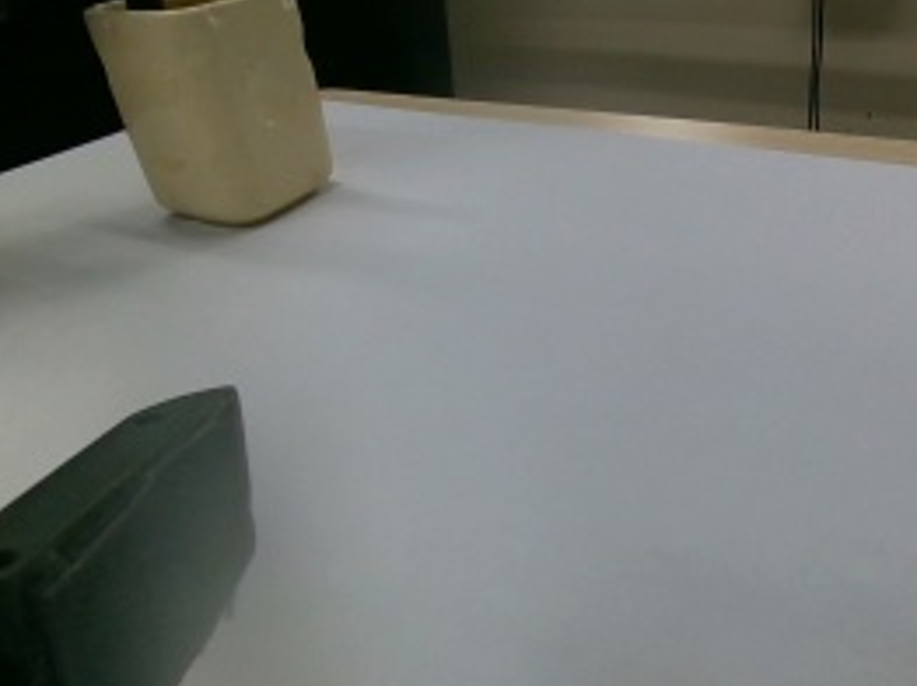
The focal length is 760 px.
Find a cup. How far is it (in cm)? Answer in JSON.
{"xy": [208, 68], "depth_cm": 35.8}
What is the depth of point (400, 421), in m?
0.25
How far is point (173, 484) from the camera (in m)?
0.07
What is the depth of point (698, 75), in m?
1.51
